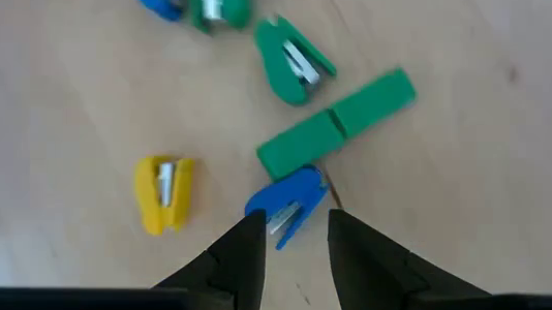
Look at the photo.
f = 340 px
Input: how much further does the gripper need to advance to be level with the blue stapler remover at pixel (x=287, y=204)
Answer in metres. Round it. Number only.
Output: 0.04
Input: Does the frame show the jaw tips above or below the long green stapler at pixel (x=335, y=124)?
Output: below
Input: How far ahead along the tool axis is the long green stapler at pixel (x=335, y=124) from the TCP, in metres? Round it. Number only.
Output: 0.06
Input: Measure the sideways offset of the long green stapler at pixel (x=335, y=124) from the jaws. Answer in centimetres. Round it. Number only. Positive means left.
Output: -2
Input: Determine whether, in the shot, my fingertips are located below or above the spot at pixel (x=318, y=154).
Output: below
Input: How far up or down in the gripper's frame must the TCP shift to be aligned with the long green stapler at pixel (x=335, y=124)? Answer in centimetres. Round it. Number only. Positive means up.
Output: 2
